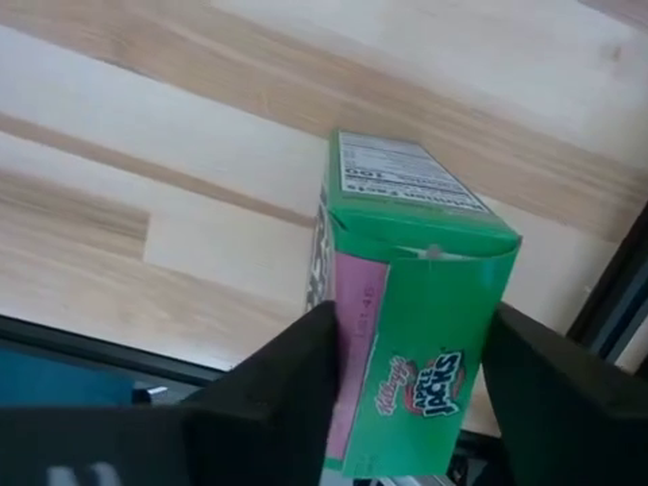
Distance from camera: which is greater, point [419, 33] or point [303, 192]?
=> Point [303, 192].
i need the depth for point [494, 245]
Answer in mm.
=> Roughly 88 millimeters.
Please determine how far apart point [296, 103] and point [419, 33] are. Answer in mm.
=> Roughly 62 millimeters.
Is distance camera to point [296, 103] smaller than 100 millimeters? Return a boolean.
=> False
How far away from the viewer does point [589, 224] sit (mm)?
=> Roughly 214 millimeters.
